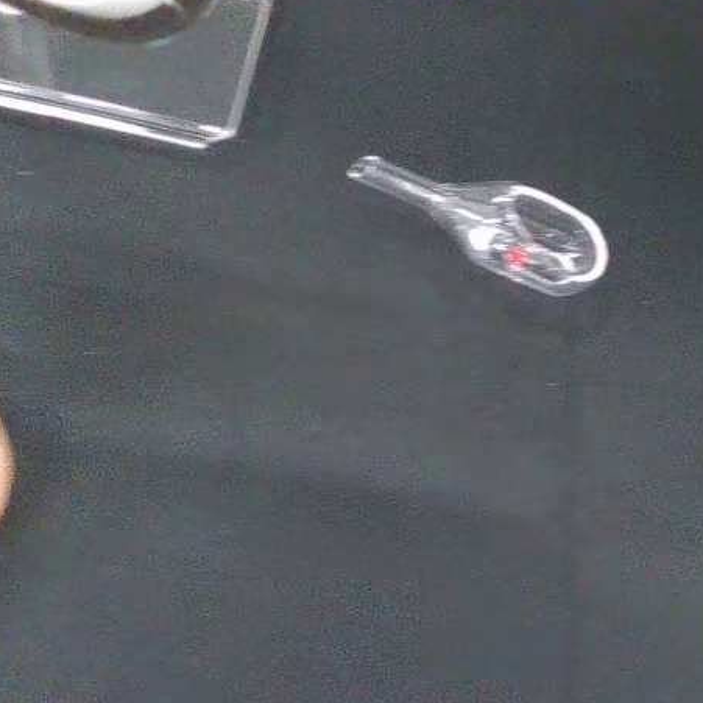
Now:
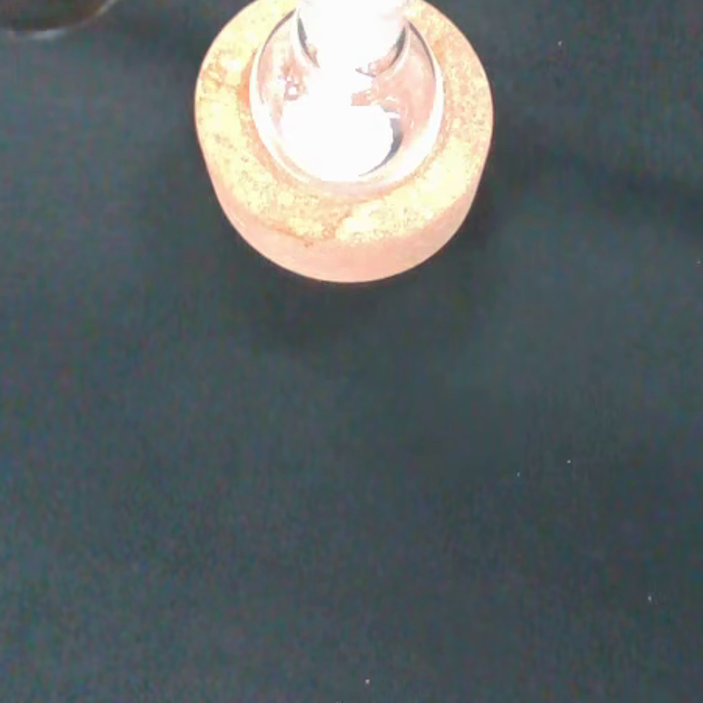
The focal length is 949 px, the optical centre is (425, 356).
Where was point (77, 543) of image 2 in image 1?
out of view
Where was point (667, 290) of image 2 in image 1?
[184, 573]
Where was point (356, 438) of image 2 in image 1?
out of view
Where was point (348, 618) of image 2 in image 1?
out of view
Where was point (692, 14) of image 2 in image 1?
[209, 323]
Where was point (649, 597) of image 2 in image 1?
out of view
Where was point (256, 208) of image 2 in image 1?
out of view
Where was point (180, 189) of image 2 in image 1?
out of view
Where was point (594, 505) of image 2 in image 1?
out of view
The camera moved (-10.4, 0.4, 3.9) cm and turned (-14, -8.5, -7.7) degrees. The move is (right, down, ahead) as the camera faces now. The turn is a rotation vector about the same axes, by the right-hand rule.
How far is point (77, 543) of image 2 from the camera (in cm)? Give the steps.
In image 1: out of view, so can't triangulate
Depth ~ 24.5 cm
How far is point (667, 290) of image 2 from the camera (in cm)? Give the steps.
In image 1: (184, 573)
Lens distortion: small
Without the rotation = (184, 573) rotated by (14, 8.5, 7.7) degrees = (323, 312)
Parallax in x = 323 - 667 = -344 px
Pixels from centre = 323 - 425 = -102 px
Depth = (focal length * move right - pixels from centre * move ahead) / parallax = (949 * (-10.4) - (-102) * 3.9) / (-344) = (-9869.6 - (-397.8)) / (-344) = -9471.8 / (-344) = 27.5 cm
